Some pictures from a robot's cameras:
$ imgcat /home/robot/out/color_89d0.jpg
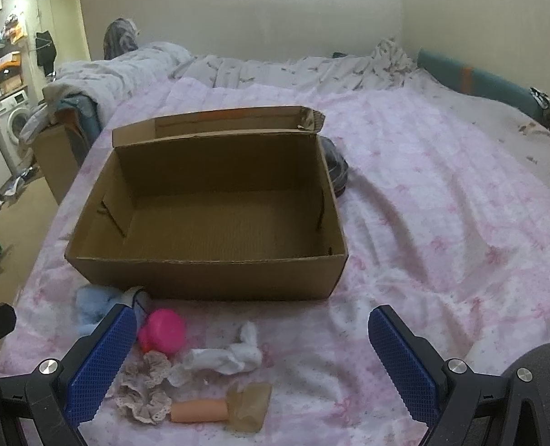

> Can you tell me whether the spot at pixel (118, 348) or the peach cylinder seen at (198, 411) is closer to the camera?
the spot at pixel (118, 348)
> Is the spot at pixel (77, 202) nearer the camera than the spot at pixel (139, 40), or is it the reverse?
the spot at pixel (77, 202)
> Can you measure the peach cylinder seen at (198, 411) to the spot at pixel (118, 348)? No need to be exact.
16 cm
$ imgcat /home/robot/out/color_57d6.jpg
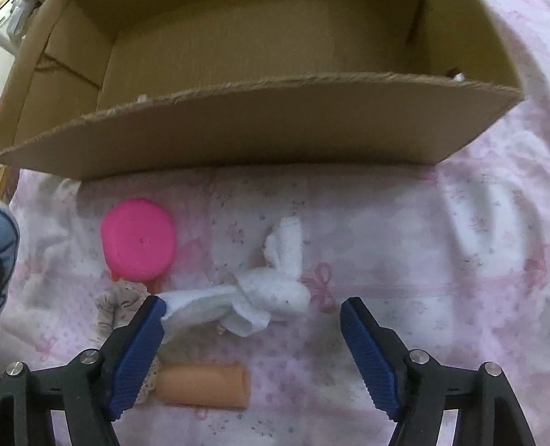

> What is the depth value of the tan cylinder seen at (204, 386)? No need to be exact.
12 cm
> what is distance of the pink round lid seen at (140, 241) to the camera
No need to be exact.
14 cm
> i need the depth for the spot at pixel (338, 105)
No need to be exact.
8 cm
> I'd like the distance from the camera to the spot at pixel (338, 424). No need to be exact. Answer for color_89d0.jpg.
19 cm
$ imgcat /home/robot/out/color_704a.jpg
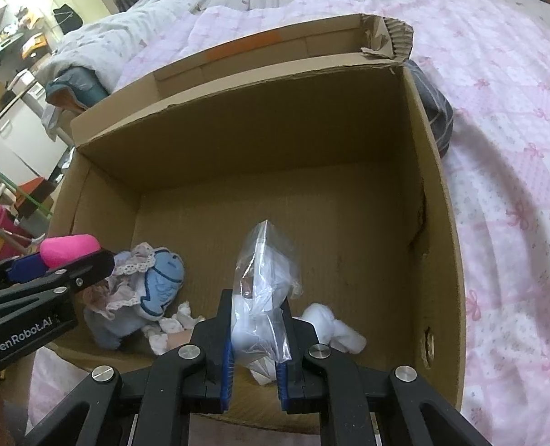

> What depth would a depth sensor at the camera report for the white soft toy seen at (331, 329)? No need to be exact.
17 cm
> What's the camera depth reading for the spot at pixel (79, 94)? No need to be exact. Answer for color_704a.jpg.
40 cm
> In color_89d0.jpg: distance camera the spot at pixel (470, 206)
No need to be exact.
36 cm
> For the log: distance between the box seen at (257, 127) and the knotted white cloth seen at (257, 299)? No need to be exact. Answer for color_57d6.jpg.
7 cm
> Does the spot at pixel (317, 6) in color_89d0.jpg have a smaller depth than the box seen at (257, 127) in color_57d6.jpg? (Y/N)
N
